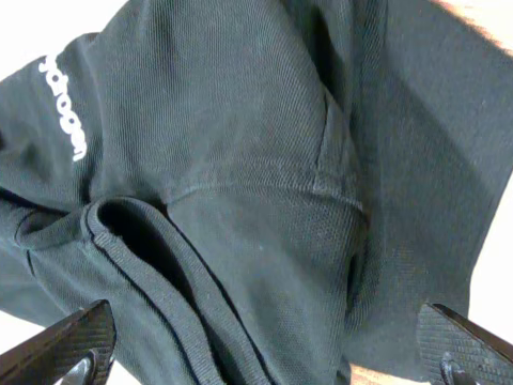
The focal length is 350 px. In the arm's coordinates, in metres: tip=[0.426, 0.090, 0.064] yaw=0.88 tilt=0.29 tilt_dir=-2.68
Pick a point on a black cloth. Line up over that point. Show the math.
Black cloth: pixel (263, 203)
Going straight down, the gripper lands at: (302, 249)
Offset right in the image ≈ -0.017 m
Offset up in the image ≈ 0.016 m
Image right, in the arm's axes = (cos(yaw), sin(yaw)) = (cos(0.88), sin(0.88)) = (0.637, 0.771)
Image up, in the arm's axes = (-sin(yaw), cos(yaw)) = (-0.771, 0.637)
Move = offset right · image right + offset up · image up = -0.017 · (0.637, 0.771) + 0.016 · (-0.771, 0.637) = (-0.023, -0.003) m
Goal = tip + move = (0.426, 0.090) + (-0.023, -0.003) = (0.403, 0.087) m
Length of the move = √((-0.023)² + (-0.003)²) = 0.023 m
Lined up already (within 0.02 m)? 0.023 ≥ 0.02, so no
